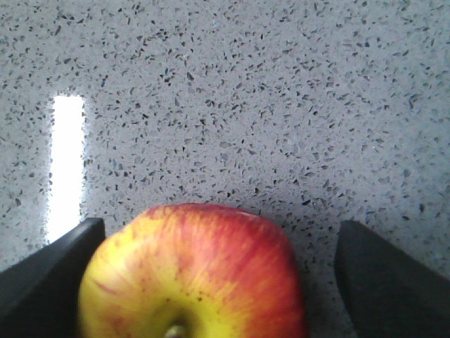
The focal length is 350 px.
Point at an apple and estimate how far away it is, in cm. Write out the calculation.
Location: (193, 270)
Edges: (86, 270), (297, 270)
Apparent size = 297 - 86 = 211 px
Real size ≈ 5.5 cm
Distance = focal length × real size / apparent size = 350 × 5.5 / 211 = 9.1 cm
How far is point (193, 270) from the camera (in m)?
0.08
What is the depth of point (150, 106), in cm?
15.8
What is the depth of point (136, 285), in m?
0.09
